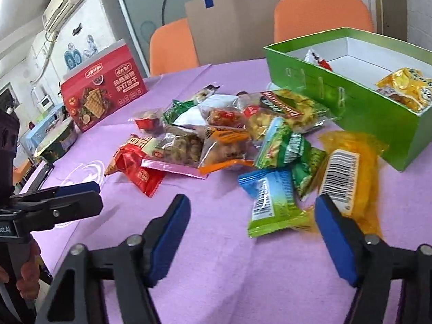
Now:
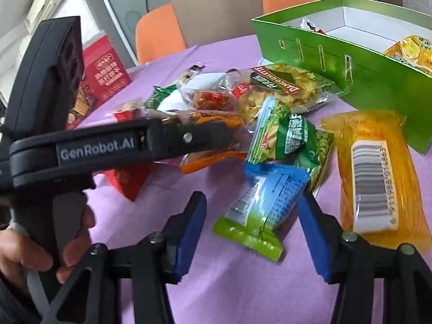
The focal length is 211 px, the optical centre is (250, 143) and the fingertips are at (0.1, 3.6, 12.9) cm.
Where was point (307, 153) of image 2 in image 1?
[301, 164]
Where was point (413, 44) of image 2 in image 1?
[403, 76]
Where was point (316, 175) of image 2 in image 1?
[307, 183]
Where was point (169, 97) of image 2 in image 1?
[187, 111]
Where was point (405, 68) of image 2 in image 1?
[387, 102]
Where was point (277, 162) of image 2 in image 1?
[277, 169]
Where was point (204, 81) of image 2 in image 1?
[218, 101]
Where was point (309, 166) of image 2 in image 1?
[302, 174]
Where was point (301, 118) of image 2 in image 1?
[300, 136]
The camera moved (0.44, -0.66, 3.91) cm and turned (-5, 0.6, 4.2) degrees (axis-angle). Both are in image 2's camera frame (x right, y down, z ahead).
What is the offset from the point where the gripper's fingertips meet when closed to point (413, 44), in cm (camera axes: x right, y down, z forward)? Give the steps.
In image 1: (403, 76)
Lens distortion: too large to triangulate
Depth by eye ≈ 17.8 cm
Right of the camera ≈ 19.7 cm
Down from the camera ≈ -12.0 cm
Offset = (right, down, depth) − fingertips = (19.7, -12.0, 17.8) − (0.1, 3.6, 12.9) = (19.6, -15.6, 4.9) cm
Between the fingers? no
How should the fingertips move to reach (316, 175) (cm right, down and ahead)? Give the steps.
In image 1: (307, 183)
Lens distortion: small
Corrected for the turn = (307, 183) rotated by (5, -0.6, -4.2) degrees = (306, 160)
Parallax in y = 160 − 175 = -15 px
Pixels from centre = 160 − 143 = 17 px
Depth = (focal length × move down − pixels from centre × move ahead) ÷ parallax = (211 × (-0.66) − 17 × 3.91) ÷ (-15) = (-139.26 − 66.47) ÷ (-15) = -205.73 ÷ (-15) = 13.7 cm
Right of the camera ≈ 4.5 cm
Down from the camera ≈ 2.2 cm
Offset = (right, down, depth) − fingertips = (4.5, 2.2, 13.7) − (0.1, 3.6, 12.9) = (4.4, -1.4, 0.8) cm
Between the fingers? maybe
